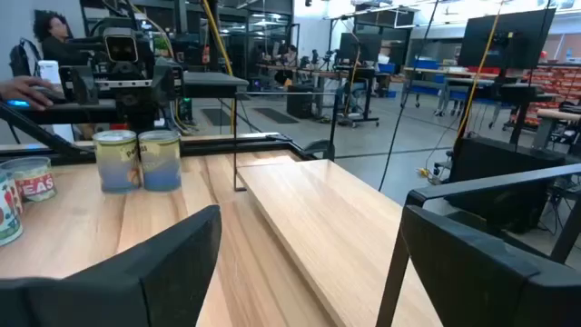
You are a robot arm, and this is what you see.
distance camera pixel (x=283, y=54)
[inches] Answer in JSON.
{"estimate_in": 180.8}
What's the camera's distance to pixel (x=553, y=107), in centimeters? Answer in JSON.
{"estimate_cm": 245.5}
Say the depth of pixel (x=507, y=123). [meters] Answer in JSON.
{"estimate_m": 4.094}
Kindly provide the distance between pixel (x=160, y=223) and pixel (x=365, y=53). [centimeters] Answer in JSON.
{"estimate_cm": 398.2}
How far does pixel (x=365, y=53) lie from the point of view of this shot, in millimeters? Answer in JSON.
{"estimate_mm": 3888}
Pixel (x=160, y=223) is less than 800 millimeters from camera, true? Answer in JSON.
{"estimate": true}
